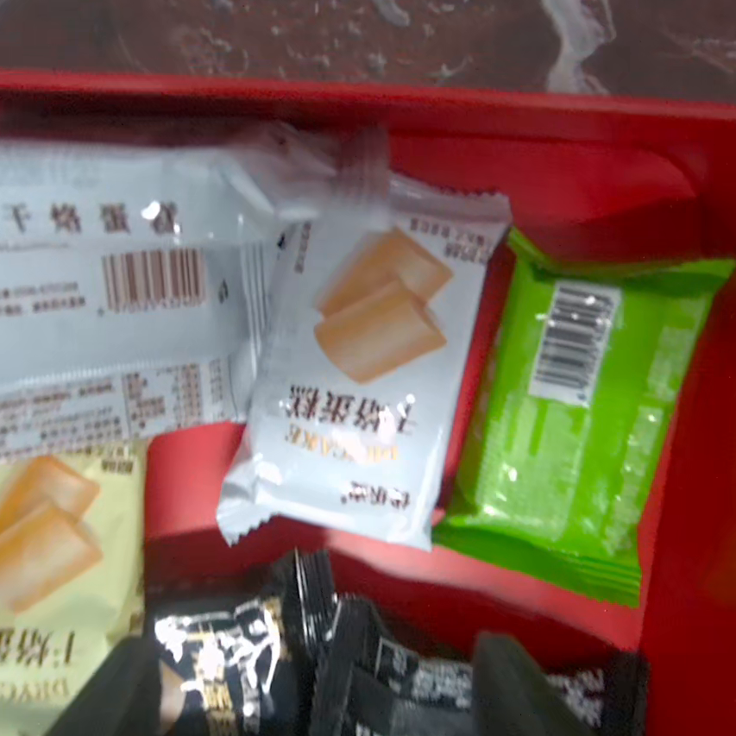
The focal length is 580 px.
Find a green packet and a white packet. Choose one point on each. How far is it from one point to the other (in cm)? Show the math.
Green packet: at (600, 330), depth: about 13.4 cm
White packet: at (375, 290), depth: about 13.3 cm
Gap across the image: about 5.3 cm
Depth gap = 13.4 - 13.3 = 0.1 cm
Distance = sqrt(gap across the image^2 + depth gap^2) = sqrt(5.3^2 + 0.1^2) = 5.3 cm
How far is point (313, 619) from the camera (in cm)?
14.8
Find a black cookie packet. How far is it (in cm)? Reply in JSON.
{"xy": [237, 646], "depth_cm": 14.6}
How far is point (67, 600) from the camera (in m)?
0.133
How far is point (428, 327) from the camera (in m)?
0.135
